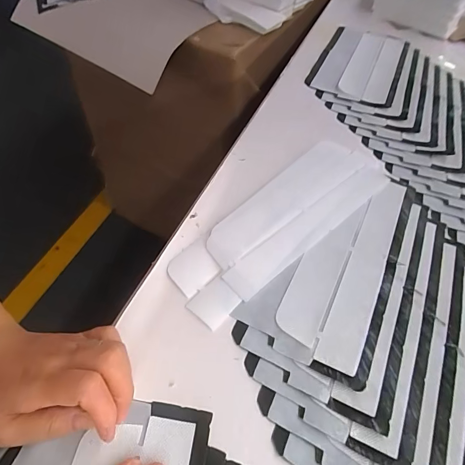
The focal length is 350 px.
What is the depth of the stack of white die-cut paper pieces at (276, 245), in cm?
34.8
